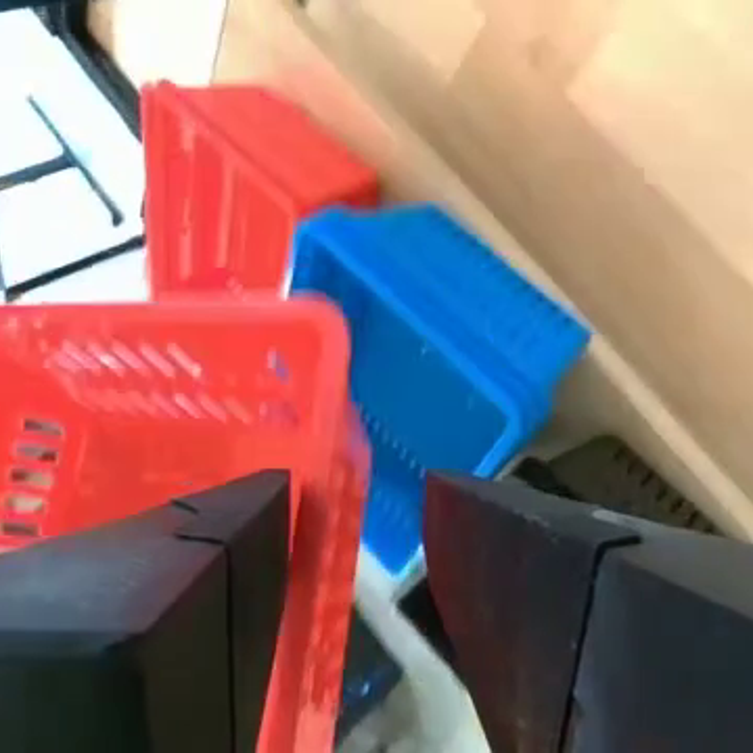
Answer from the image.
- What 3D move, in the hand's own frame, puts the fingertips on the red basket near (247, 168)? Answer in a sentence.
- The fingertips need to go 1 inch to the left, 2 inches up and 9 inches forward.
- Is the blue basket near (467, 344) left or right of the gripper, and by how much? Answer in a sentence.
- That's 2 inches to the right.
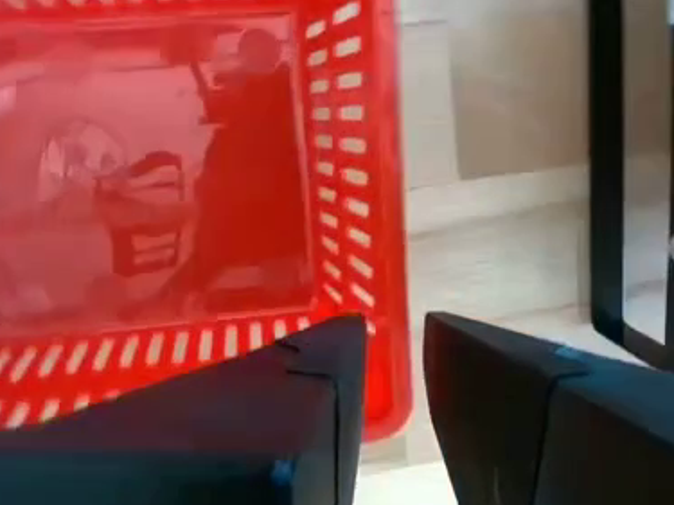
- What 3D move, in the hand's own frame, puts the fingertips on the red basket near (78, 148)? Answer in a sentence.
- The fingertips need to go 3 inches to the left, 1 inch up and 3 inches forward.
